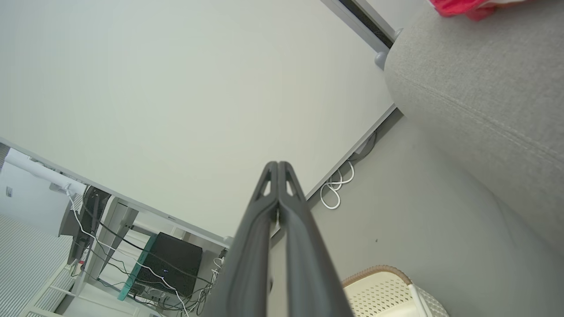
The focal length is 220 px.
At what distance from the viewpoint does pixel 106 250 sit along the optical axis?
1224 mm

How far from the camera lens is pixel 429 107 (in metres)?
0.29

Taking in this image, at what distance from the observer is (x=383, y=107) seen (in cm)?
74.1

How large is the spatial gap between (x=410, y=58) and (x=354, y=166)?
0.58m

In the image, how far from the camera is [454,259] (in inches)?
17.46

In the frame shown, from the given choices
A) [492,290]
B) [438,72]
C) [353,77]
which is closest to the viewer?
[438,72]

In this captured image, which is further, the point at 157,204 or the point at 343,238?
the point at 157,204

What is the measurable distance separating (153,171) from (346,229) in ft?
2.44

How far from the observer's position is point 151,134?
74.5cm

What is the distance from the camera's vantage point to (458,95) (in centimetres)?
23.4

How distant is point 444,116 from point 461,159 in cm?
6.9

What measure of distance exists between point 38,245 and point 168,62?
191.6 cm

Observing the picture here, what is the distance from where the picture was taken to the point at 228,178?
85.6 cm

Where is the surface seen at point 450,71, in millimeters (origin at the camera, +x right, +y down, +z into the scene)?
(206, -104, 249)

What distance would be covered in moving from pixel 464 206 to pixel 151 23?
921 millimetres

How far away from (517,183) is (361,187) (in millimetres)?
608

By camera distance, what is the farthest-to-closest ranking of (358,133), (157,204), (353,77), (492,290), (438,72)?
1. (157,204)
2. (358,133)
3. (353,77)
4. (492,290)
5. (438,72)

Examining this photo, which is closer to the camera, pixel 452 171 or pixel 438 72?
pixel 438 72

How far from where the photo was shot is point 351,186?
0.83 metres

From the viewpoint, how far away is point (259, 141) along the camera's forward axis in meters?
0.78

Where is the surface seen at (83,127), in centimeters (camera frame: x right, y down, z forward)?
(-67.1, -10.3, 72.0)

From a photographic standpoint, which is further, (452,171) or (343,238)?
(343,238)

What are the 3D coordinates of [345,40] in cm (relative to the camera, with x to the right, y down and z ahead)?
(19.6, -34.9, 63.1)
